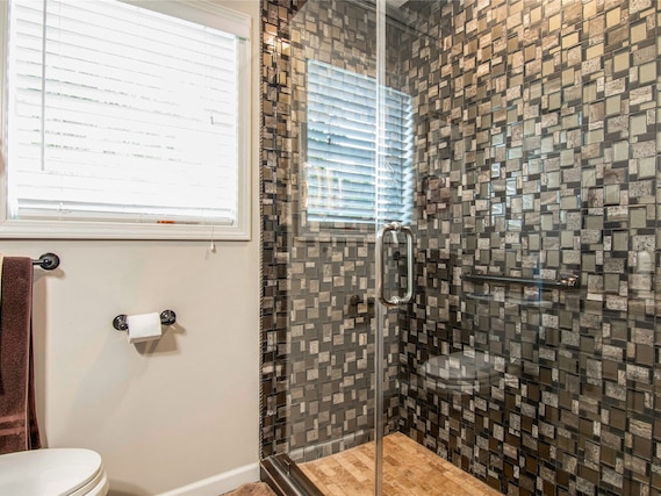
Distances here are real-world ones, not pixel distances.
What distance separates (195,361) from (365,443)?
94 cm

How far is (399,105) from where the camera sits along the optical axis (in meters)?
1.89

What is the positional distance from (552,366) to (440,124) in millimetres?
1294

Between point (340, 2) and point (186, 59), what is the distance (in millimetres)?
823

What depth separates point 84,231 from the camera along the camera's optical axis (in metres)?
1.45

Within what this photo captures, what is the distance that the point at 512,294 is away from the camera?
1.63 m

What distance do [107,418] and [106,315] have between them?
1.39ft

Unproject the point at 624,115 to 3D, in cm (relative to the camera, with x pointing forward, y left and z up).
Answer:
(125, -107, 48)

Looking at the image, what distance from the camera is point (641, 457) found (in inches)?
47.0

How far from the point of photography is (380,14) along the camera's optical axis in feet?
5.82

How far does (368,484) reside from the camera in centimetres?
169

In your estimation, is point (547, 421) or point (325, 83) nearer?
point (547, 421)

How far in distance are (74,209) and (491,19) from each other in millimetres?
2047

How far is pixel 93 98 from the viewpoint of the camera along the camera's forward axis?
57.8 inches

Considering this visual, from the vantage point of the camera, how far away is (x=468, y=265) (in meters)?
1.80

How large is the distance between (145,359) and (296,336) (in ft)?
2.28

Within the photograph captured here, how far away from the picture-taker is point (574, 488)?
139cm

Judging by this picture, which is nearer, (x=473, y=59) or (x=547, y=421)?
(x=547, y=421)

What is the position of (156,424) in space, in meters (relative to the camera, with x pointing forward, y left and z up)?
(1.60, 0.76, -0.78)

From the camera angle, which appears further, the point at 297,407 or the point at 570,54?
the point at 297,407

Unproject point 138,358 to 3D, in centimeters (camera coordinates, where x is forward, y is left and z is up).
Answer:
(156, 82, -47)
